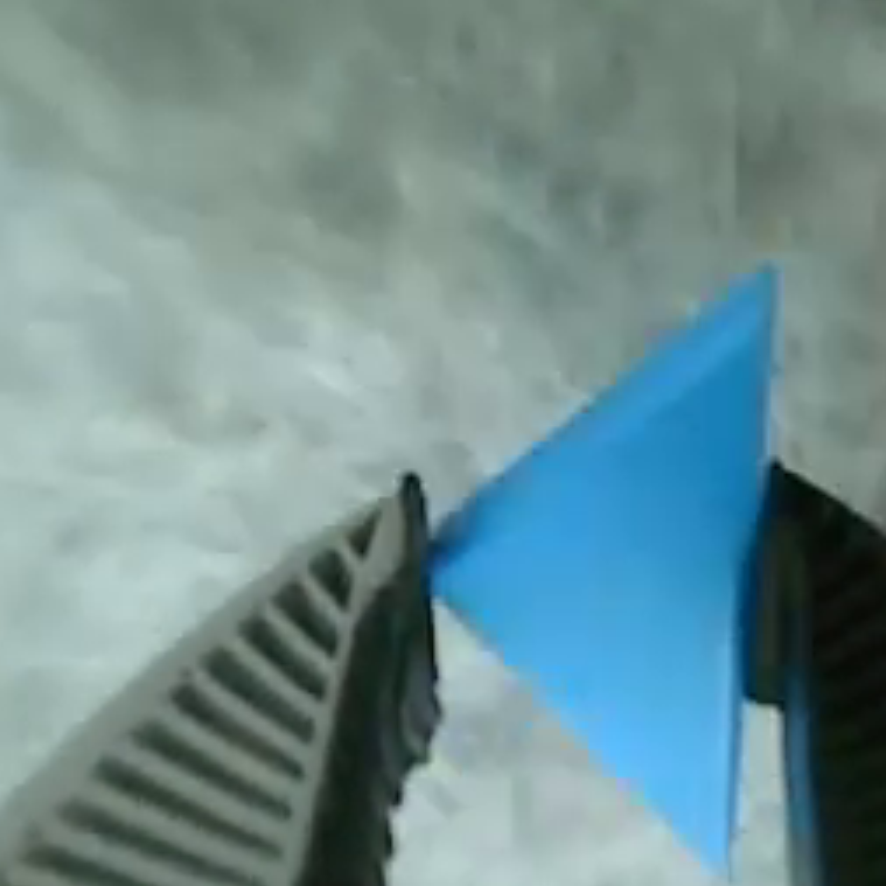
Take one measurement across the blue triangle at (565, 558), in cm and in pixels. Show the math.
True size ≈ 2.6 cm
Edge pixels: (435, 549), (753, 571)
Size in pixels = √((753 - 435)² + (571 - 549)²) = 319 px
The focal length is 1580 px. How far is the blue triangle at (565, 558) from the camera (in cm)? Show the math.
Distance from the camera = focal length · true size / size in pixels = 1580 · 2.6 / 319 = 12.9 cm
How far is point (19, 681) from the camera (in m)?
0.171
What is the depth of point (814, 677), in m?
0.107
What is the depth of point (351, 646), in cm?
10.7
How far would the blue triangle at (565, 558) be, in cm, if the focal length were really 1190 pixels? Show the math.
Distance from the camera = focal length · true size / size in pixels = 1190 · 2.6 / 319 = 9.7 cm
